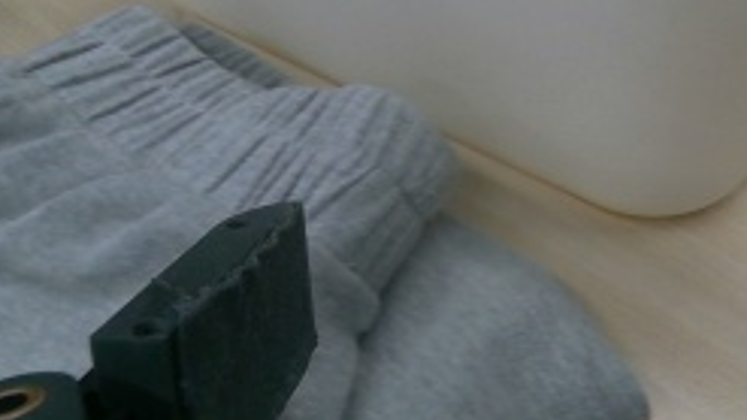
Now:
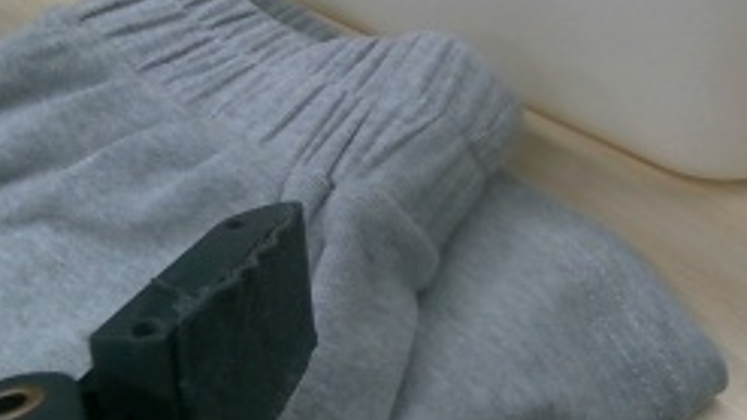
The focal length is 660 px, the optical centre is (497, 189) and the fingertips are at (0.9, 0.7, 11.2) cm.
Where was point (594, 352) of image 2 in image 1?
[523, 391]
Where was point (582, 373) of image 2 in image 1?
[510, 412]
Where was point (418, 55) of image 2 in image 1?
[354, 110]
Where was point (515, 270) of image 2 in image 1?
[451, 312]
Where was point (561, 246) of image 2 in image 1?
[493, 288]
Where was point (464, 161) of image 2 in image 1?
[400, 210]
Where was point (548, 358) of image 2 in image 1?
[477, 399]
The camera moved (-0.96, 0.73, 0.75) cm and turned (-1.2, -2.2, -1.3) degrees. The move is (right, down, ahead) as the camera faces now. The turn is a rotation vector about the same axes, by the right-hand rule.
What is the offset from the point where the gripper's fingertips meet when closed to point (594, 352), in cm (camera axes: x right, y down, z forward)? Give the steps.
Same point in image 1: (523, 391)
Lens distortion: small
With the camera's turn undone = (523, 391) rotated by (1.2, 2.2, 1.3) degrees = (544, 377)
Parallax in x = 544 - 594 = -50 px
Pixels from centre = 544 - 497 = 47 px
Depth = (focal length · move right - pixels from centre · move ahead) / parallax = (660 · (-0.96) - 47 · 0.75) / (-50) = (-633.6 - 35.25) / (-50) = -668.85 / (-50) = 13.4 cm
Right of the camera = (x - centre x) · depth / focal length = (594 - 497) · 13.4 / 660 = 2.0 cm
Down from the camera = (y - centre y) · depth / focal length = (352 - 189) · 13.4 / 660 = 3.3 cm
Offset = (right, down, depth) - fingertips = (2.0, 3.3, 13.4) - (0.9, 0.7, 11.2) = (1.1, 2.6, 2.2) cm
Between the fingers? no
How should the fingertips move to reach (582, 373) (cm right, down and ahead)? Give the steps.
Same point in image 1: (510, 412)
Lens distortion: small
With the camera's turn undone = (510, 412) rotated by (1.2, 2.2, 1.3) degrees = (530, 398)
Parallax in x = 530 - 582 = -52 px
Pixels from centre = 530 - 497 = 33 px
Depth = (focal length · move right - pixels from centre · move ahead) / parallax = (660 · (-0.96) - 33 · 0.75) / (-52) = (-633.6 - 24.75) / (-52) = -658.35 / (-52) = 12.7 cm
Right of the camera = (x - centre x) · depth / focal length = (582 - 497) · 12.7 / 660 = 1.6 cm
Down from the camera = (y - centre y) · depth / focal length = (373 - 189) · 12.7 / 660 = 3.5 cm
Offset = (right, down, depth) - fingertips = (1.6, 3.5, 12.7) - (0.9, 0.7, 11.2) = (0.7, 2.8, 1.5) cm
Between the fingers? no
